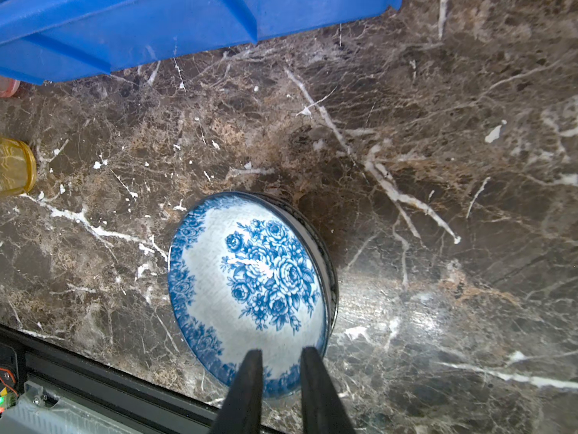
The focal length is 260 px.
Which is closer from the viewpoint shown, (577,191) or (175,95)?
(577,191)

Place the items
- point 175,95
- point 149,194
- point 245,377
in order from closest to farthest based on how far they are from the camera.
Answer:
point 245,377
point 175,95
point 149,194

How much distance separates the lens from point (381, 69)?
0.18 meters

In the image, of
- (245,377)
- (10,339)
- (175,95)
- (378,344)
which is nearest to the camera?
(245,377)

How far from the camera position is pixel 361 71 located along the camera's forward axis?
0.612 ft

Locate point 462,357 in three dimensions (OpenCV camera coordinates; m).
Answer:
(0.124, 0.094, 0.189)

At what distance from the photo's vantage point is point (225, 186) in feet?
0.75

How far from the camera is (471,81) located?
16.8 cm

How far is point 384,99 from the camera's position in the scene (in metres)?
0.18

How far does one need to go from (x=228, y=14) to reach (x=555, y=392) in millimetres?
312

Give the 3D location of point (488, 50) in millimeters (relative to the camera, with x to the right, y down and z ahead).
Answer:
(124, -98, 164)

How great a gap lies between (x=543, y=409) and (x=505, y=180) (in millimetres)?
145

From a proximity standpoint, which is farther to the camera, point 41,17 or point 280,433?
point 280,433

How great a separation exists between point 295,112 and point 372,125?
0.193 ft

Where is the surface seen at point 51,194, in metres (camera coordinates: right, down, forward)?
(-0.282, -0.025, 0.298)

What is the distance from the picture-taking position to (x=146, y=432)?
0.951 feet

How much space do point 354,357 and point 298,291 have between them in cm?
7.9

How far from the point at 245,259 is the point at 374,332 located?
0.374 feet

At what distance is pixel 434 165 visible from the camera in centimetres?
18.0

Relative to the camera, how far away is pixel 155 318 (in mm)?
270

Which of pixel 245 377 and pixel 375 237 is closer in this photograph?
pixel 245 377

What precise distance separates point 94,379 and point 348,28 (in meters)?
0.44

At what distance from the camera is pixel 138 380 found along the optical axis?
11.43 inches
